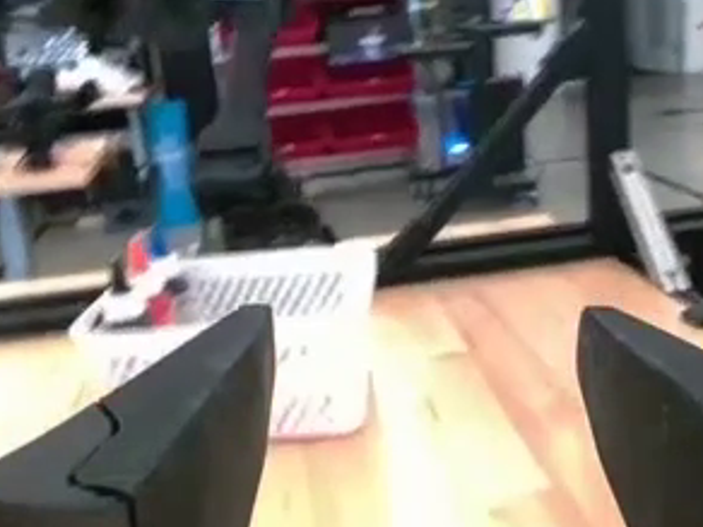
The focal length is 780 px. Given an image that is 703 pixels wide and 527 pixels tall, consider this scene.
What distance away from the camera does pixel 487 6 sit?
15.093ft

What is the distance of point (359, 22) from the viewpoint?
4753 mm

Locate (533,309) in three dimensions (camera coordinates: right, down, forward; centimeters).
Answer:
(16.2, 4.0, 69.7)

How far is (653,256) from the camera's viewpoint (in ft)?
2.371

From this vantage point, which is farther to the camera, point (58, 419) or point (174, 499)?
point (58, 419)

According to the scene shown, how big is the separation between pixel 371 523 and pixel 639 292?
0.392 metres

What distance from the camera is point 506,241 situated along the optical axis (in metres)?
0.829

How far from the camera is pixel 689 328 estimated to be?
628 mm

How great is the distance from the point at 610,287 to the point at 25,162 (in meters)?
1.929

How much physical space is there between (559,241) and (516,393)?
29.9 cm

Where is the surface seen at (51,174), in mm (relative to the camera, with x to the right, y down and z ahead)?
(-820, -245, 2130)

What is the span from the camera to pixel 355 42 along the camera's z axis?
187.58 inches

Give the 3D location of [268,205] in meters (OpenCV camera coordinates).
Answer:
(-0.080, -0.056, 0.752)

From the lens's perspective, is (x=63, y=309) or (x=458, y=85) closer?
(x=63, y=309)

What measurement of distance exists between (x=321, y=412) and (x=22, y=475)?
0.458 meters

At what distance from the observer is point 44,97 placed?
7.574 feet

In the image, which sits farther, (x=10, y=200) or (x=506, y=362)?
(x=10, y=200)

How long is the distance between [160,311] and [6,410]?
0.521 feet

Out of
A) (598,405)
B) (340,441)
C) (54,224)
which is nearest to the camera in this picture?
(598,405)

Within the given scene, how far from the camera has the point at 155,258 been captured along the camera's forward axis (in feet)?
2.015

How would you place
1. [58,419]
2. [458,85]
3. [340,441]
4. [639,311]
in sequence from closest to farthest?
[340,441], [58,419], [639,311], [458,85]

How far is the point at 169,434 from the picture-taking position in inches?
2.78

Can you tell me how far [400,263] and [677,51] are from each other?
200.72 inches
